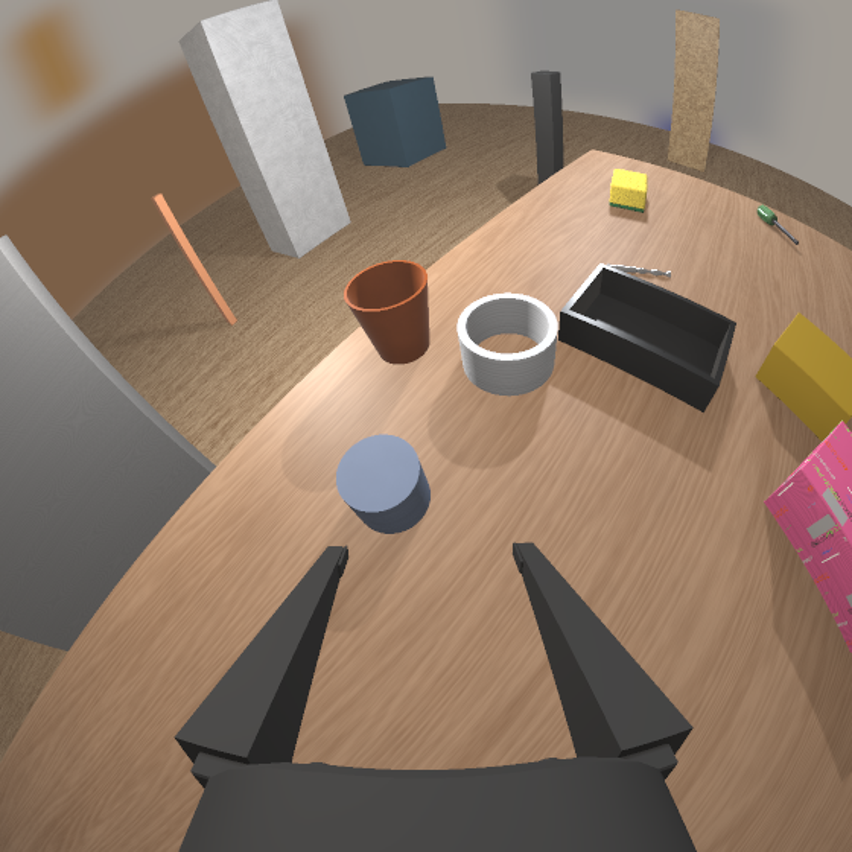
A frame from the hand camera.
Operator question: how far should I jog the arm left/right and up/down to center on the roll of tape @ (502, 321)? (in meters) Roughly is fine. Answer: Right by 0.08 m; up by 0.10 m
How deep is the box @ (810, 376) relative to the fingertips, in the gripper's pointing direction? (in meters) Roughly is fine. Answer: Roughly 0.11 m
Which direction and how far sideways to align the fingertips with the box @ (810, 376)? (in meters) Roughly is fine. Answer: Right by 0.36 m
